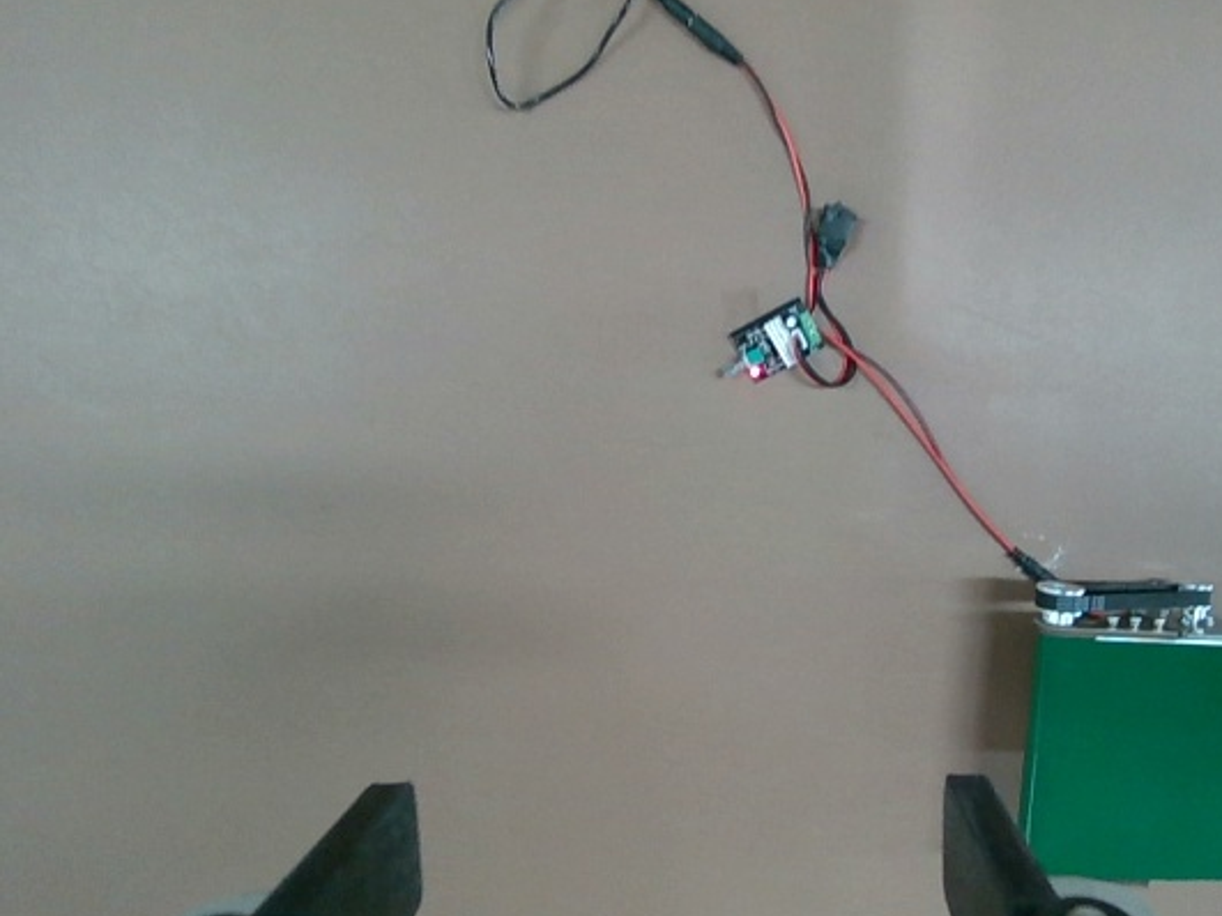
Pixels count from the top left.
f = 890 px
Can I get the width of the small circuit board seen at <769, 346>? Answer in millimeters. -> ~35 mm
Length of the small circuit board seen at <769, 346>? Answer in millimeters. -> ~55 mm
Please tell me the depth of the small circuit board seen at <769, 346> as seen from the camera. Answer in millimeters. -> ~552 mm
